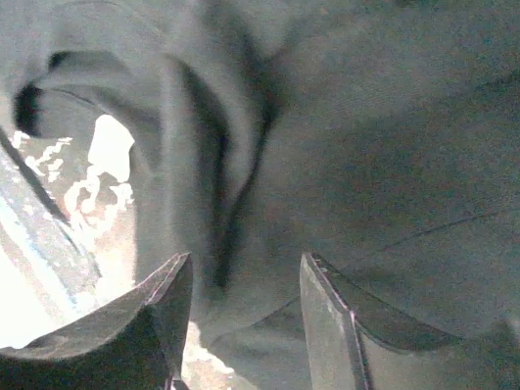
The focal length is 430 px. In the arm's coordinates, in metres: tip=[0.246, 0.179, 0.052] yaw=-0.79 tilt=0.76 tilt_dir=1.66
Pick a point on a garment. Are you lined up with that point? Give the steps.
Garment: at (416, 135)
Spot straight below the gripper: (299, 222)
Error right in the image ≈ 0.042 m
Error up in the image ≈ 0.044 m
Image right, in the arm's axes = (cos(yaw), sin(yaw)) = (cos(-0.79), sin(-0.79)) = (0.704, -0.710)
Image up, in the arm's axes = (-sin(yaw), cos(yaw)) = (0.710, 0.704)
Move = error right * image right + error up * image up = 0.042 * (0.704, -0.710) + 0.044 * (0.710, 0.704) = (0.061, 0.001) m
Target = tip + move = (0.246, 0.179) + (0.061, 0.001) = (0.307, 0.180) m
Distance to move = sqrt(0.061^2 + 0.001^2) = 0.061 m
Lined up (within 0.02 m)? 0.061 >= 0.02, so no
